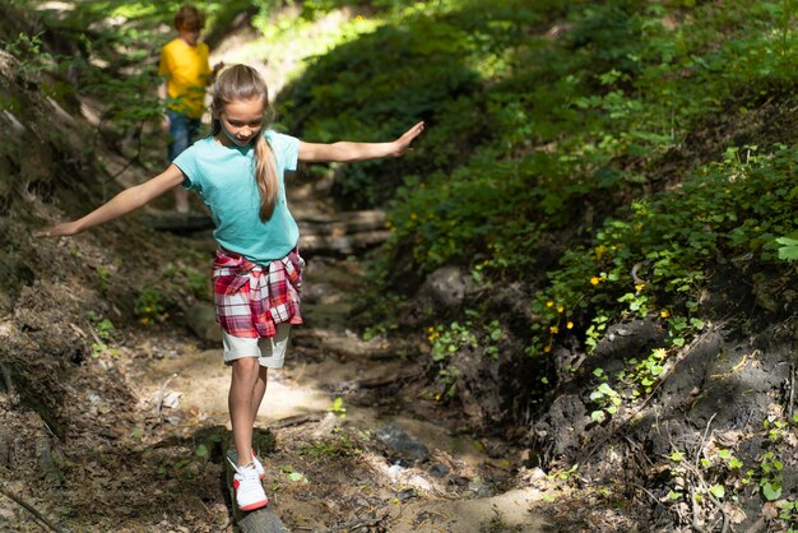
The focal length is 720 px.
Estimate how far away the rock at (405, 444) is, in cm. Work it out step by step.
Opposite edges: (377, 430), (423, 462)
Real span ~ 36.7 cm
Apparent span = sqrt((423 - 377)**2 + (462 - 430)**2) = 56 px
Distance = focal length * real span / apparent span = 720 * 36.7 / 56 = 471.9 cm
